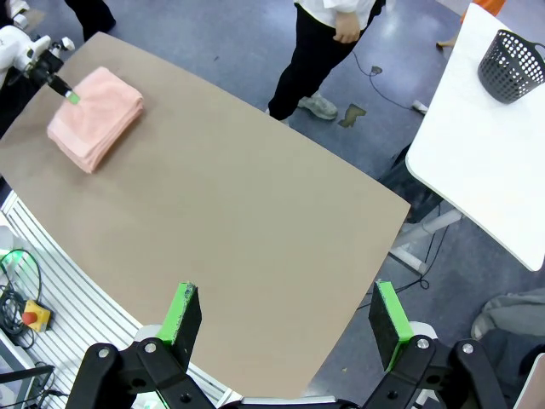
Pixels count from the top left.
Input: So how far away from us is the spot at x=143, y=313 in this picture?
Output: Around 0.627m
Input: please estimate depth for the spot at x=239, y=271
Output: Around 0.666m
Input: does the spot at x=370, y=390 exceed 0.77m in distance from the camera
Output: Yes
Input: Quick one: depth of the spot at x=56, y=295?
Output: Around 0.752m
Input: Determine the distance from the spot at x=239, y=271 to the spot at x=370, y=390.
Output: Around 1.281m
Input: For this image, determine the depth of the spot at x=74, y=228.
Output: Around 0.672m
Input: What's the camera's distance to the spot at x=20, y=144?
Output: Around 0.732m
